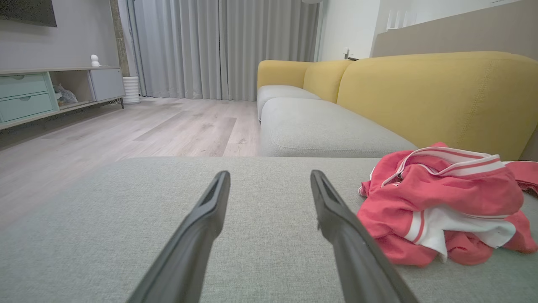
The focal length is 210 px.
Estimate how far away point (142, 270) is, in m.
0.20
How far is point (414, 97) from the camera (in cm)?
84.6
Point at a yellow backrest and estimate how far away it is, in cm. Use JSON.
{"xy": [456, 98], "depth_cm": 66.5}
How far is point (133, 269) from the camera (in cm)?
20.2
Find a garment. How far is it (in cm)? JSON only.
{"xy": [439, 209], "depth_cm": 22.8}
